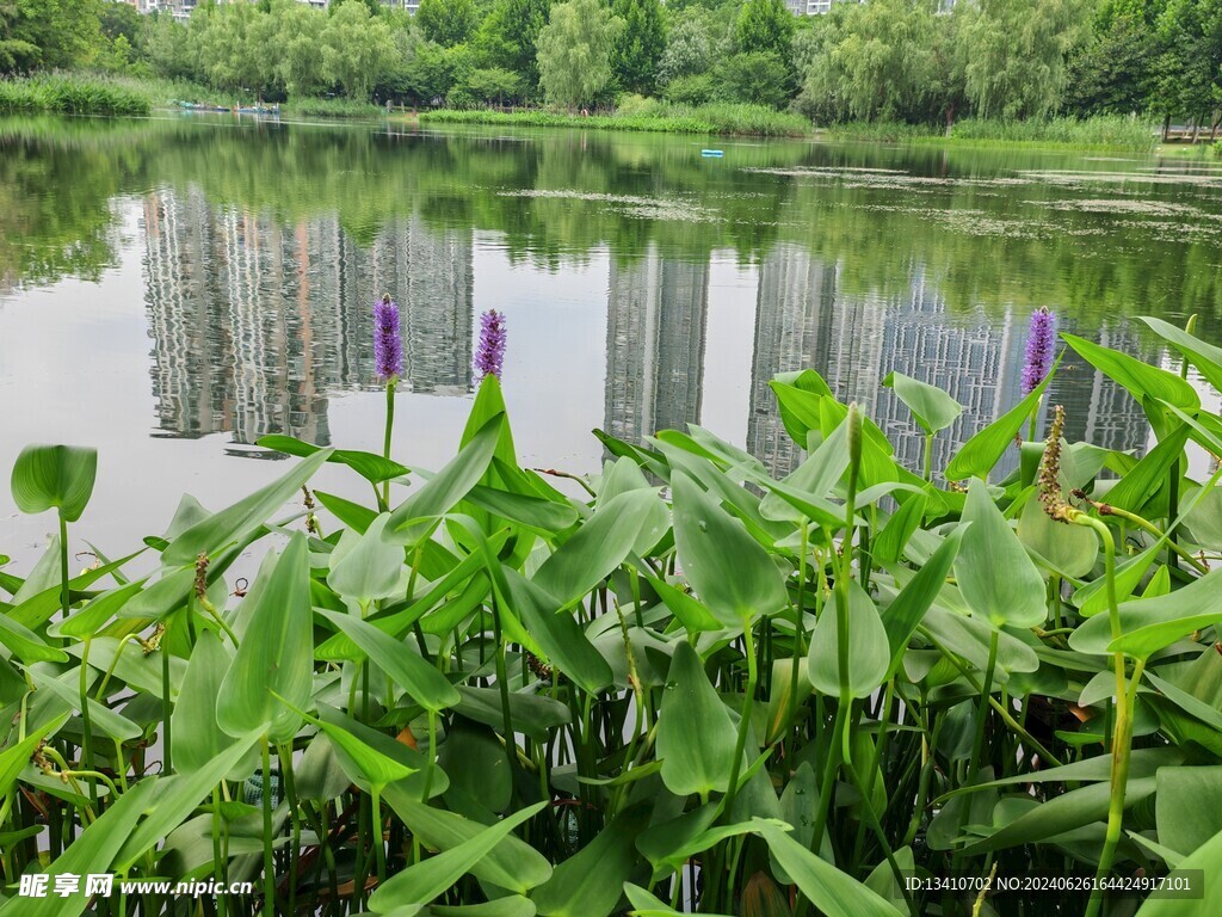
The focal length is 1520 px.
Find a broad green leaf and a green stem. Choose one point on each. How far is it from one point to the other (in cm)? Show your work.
Broad green leaf: pixel (1086, 770), depth ~ 119.9 cm
Green stem: pixel (745, 718), depth ~ 118.0 cm
Gap in the image plane ~ 27.5 cm
Depth gap = 119.9 - 118.0 = 1.9 cm
Total distance = sqrt(gap in the image plane**2 + depth gap**2) = sqrt(27.5**2 + 1.9**2) = 27.6 cm
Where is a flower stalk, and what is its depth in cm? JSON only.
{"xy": [387, 367], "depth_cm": 147.0}
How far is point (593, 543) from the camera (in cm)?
123.2
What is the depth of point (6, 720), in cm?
127.5
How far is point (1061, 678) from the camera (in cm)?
127.6
